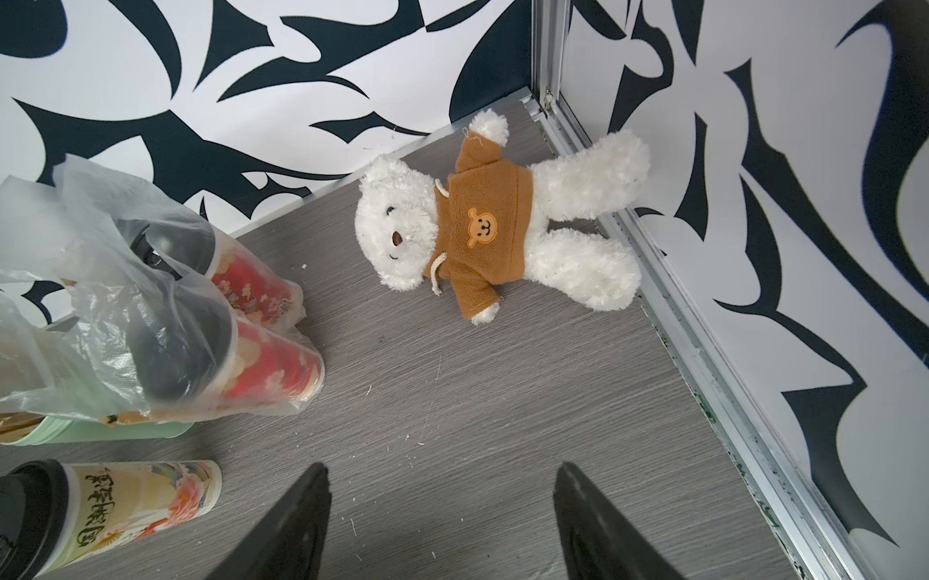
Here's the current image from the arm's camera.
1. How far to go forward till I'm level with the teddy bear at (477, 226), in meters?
0.282 m along the approach axis.
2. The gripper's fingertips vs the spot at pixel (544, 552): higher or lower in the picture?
The gripper's fingertips are higher in the picture.
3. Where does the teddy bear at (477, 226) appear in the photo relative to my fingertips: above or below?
The teddy bear at (477, 226) appears above the fingertips in the photo.
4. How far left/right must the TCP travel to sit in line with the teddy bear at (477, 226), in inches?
1.2 in to the right, approximately.
